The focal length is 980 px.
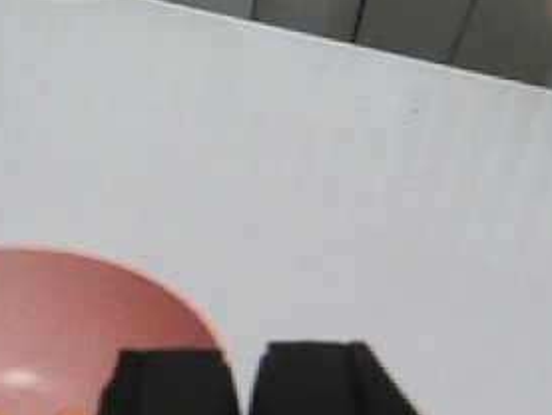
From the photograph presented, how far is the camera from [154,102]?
66.9cm

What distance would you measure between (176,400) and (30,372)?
288 mm

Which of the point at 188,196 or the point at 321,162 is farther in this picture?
the point at 321,162

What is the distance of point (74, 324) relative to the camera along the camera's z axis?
0.38 metres

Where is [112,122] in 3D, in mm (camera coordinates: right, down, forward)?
(-106, -55, 626)

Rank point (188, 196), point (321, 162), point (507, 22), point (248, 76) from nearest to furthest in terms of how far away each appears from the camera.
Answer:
point (188, 196)
point (321, 162)
point (248, 76)
point (507, 22)

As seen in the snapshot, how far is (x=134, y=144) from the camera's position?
60.6 cm

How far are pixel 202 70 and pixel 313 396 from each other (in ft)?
2.12

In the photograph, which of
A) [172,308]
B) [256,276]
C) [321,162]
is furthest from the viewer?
[321,162]

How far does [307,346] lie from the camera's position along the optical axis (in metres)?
0.12

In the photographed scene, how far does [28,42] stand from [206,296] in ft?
1.09

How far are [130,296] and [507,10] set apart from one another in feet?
2.52

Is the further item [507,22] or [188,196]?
[507,22]

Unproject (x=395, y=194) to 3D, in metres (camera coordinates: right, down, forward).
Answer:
(0.074, -0.008, 0.617)

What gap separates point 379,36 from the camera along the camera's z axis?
113.8 cm

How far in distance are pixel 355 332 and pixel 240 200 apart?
0.13 m

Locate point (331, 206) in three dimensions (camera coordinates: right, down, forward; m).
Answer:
(0.033, -0.001, 0.586)

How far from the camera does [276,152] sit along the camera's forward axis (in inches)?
25.00

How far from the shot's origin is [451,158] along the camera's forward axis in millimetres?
685

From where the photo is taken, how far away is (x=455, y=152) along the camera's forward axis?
69.4 centimetres

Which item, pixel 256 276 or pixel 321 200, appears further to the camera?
pixel 321 200

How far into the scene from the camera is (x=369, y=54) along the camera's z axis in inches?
33.41
